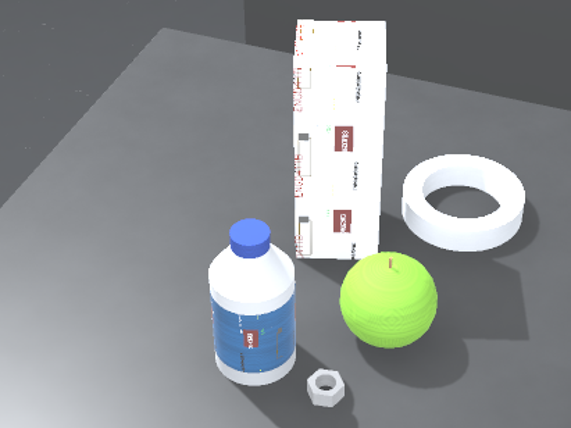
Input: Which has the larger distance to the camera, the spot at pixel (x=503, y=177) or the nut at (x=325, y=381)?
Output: spot at pixel (x=503, y=177)
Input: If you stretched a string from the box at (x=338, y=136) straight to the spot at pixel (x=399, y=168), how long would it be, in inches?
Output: 7.8
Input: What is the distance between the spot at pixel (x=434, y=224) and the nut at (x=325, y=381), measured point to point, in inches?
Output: 7.6
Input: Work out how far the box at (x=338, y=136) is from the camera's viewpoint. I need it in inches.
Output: 36.7
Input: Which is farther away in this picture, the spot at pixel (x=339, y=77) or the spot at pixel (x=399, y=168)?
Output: spot at pixel (x=399, y=168)
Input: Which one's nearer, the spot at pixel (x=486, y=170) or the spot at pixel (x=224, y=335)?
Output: spot at pixel (x=224, y=335)
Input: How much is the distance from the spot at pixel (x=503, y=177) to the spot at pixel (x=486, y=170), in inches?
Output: 0.7
